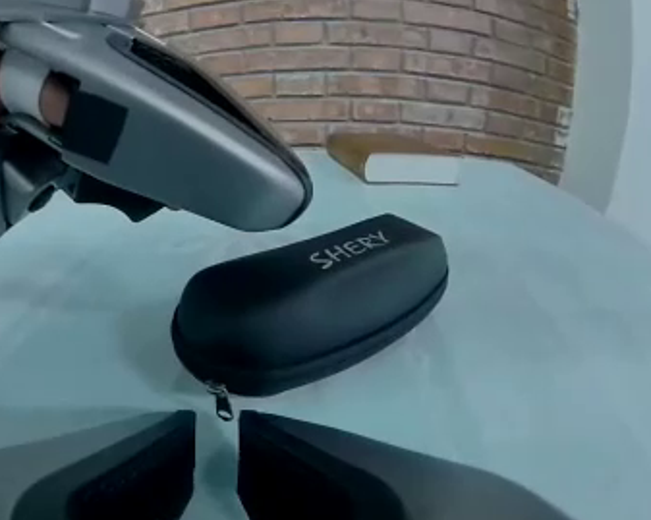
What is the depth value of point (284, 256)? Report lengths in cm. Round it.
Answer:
That's 13 cm.
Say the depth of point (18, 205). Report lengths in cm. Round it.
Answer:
It's 8 cm away.
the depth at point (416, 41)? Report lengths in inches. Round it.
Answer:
It's about 25 in away.
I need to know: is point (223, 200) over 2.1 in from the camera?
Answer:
Yes.
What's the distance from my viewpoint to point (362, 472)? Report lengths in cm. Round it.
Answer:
About 6 cm from the camera.
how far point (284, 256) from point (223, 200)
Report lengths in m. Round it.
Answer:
I get 0.04 m.
